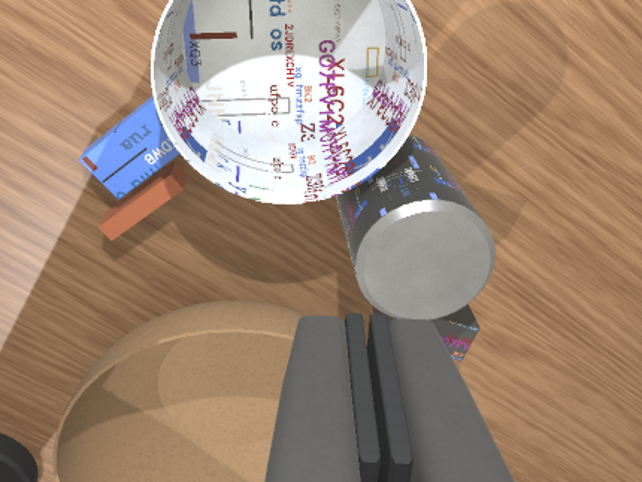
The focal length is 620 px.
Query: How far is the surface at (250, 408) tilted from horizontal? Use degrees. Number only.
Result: 0
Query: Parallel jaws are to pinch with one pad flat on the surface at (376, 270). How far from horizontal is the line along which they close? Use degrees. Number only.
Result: 90
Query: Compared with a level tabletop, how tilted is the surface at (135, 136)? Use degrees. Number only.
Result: 0
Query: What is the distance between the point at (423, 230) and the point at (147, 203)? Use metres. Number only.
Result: 0.179
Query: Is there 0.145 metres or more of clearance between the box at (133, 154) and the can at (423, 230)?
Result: no
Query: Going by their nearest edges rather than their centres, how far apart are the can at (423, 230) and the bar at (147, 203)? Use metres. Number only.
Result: 0.098
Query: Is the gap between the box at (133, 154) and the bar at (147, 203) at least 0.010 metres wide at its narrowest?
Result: no
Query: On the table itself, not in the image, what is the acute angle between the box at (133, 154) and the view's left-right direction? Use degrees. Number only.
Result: 36
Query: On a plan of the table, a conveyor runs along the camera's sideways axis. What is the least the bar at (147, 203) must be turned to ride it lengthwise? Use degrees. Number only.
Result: 35
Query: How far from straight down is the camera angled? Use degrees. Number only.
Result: 30
